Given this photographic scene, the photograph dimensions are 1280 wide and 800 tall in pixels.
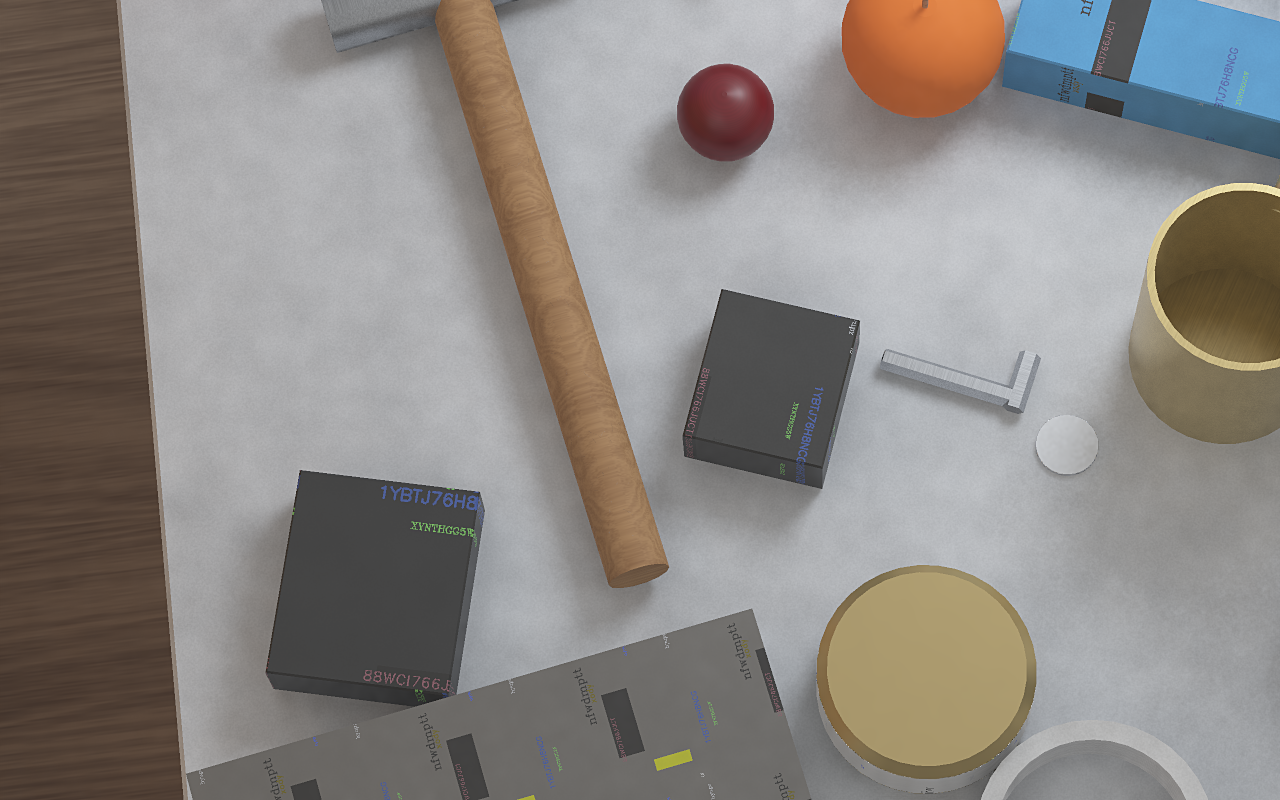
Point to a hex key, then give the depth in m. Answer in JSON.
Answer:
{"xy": [967, 381], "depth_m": 1.636}

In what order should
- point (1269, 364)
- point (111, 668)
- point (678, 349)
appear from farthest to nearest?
point (111, 668) → point (678, 349) → point (1269, 364)

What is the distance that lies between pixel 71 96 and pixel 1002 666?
1295 mm

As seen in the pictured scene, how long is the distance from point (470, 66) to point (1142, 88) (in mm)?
273

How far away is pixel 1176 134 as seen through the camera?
1.673m

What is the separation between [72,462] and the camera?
8.663 feet

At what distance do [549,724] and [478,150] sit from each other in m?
0.246

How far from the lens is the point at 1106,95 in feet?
5.441

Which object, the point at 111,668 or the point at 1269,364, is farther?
the point at 111,668

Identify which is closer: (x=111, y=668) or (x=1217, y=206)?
(x=1217, y=206)

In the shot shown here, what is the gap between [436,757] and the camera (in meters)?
1.572

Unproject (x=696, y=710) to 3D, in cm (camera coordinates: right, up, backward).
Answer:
(2.2, -12.0, -157.4)

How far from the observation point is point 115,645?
2.602 m

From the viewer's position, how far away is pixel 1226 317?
1644 millimetres

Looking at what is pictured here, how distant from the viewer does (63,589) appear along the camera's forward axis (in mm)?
2614

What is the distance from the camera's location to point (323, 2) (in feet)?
5.504

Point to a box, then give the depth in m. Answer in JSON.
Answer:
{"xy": [771, 388], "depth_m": 1.616}

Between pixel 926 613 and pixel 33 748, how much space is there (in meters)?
1.127

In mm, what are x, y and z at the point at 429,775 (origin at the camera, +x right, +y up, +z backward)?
(-81, -144, -1570)
